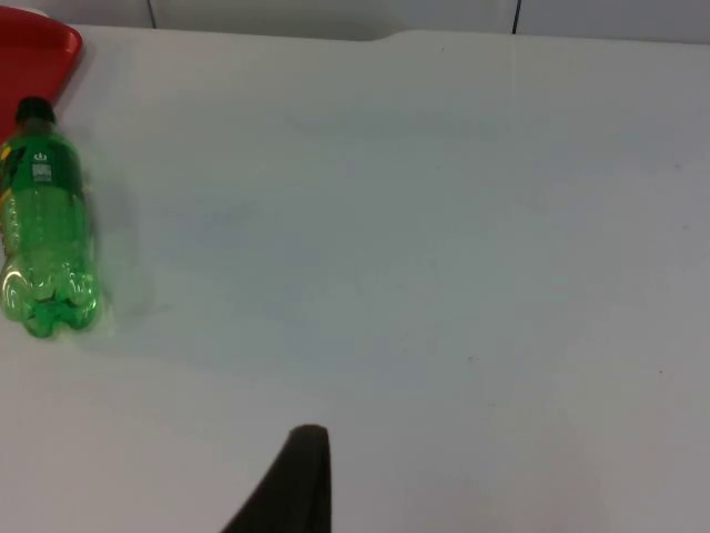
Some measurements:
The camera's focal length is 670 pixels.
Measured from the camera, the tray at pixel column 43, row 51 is 27.6 inches away.
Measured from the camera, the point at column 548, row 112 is 25.2 inches away.
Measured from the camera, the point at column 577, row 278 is 20.1 inches away.
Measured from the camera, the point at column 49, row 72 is 26.6 inches away.
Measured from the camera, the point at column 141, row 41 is 28.4 inches away.
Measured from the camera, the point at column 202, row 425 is 17.0 inches away.
